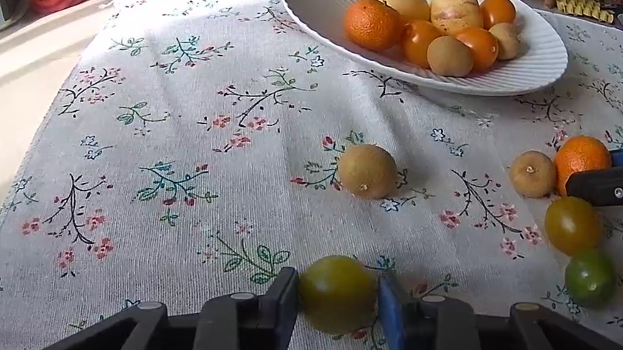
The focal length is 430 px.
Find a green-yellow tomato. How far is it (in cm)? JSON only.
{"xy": [338, 293], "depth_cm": 13.7}
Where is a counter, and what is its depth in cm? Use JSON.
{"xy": [168, 110], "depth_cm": 22.7}
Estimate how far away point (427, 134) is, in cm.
23.7
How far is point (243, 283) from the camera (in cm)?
15.9
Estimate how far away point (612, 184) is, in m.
0.163
